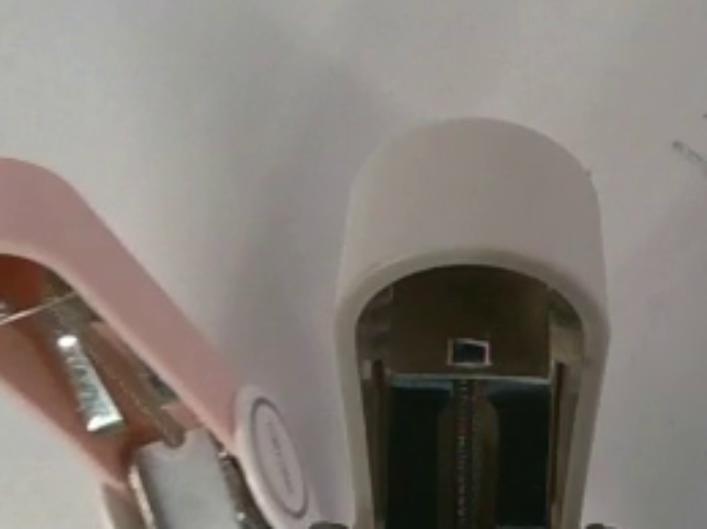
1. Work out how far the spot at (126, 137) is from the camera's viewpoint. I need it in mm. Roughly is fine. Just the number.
223
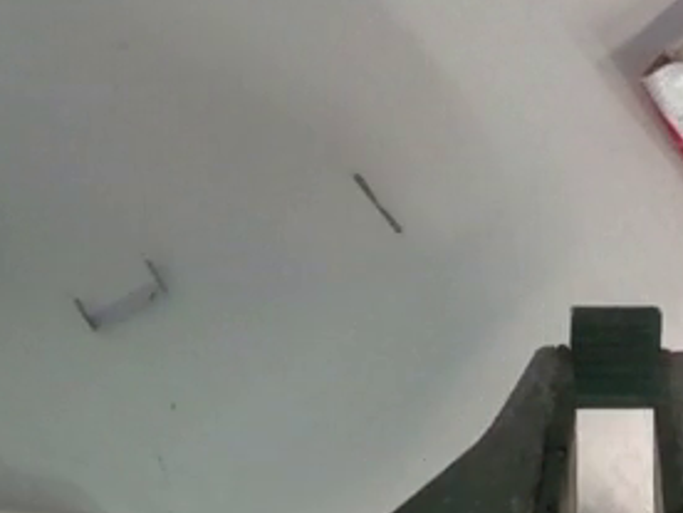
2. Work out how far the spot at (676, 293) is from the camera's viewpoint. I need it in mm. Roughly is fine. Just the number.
184
